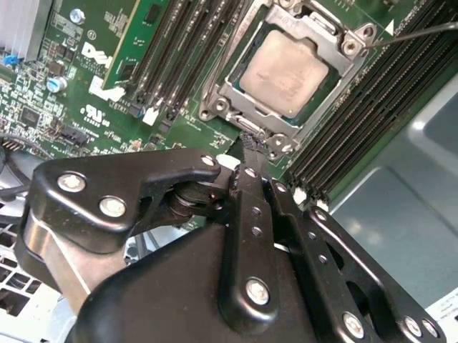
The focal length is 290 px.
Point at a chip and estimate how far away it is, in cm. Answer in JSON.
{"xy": [283, 75], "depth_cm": 17.0}
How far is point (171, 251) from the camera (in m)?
0.070
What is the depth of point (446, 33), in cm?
16.3
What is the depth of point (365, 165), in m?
0.206
